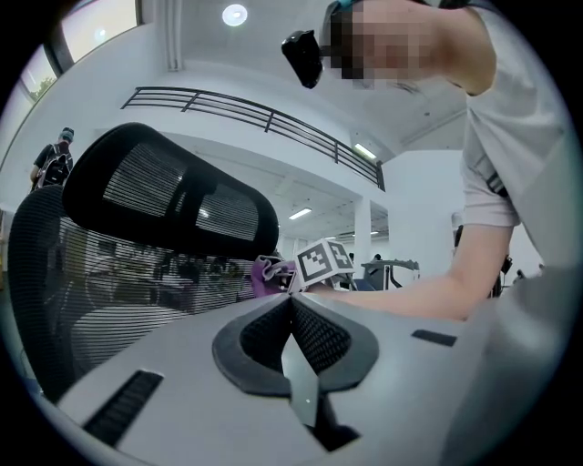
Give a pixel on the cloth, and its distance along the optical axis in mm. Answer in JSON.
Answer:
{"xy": [265, 274], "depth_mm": 282}

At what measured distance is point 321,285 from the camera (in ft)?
0.70

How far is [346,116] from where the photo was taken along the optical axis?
2616 millimetres

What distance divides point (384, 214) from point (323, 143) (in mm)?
2154

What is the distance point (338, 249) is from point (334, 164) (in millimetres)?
2256

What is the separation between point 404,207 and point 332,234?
3141 mm

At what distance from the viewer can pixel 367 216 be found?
2.26 m

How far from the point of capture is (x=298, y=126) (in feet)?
6.95

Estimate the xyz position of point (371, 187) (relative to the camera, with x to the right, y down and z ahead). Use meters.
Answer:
(1.555, -0.872, 2.398)

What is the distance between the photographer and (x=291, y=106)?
2164 millimetres

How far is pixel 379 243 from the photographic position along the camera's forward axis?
4140mm

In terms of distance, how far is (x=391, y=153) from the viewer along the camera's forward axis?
10.825ft

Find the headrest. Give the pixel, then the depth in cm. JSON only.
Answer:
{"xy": [174, 187], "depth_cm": 15.3}

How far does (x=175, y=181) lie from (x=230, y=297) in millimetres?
216

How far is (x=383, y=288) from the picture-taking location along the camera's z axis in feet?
4.20

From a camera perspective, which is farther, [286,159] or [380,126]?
[380,126]

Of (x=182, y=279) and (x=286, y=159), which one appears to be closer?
(x=182, y=279)

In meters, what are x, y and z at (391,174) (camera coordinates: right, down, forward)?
(2.239, -1.290, 2.560)

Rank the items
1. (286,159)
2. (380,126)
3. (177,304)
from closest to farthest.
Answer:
1. (177,304)
2. (286,159)
3. (380,126)
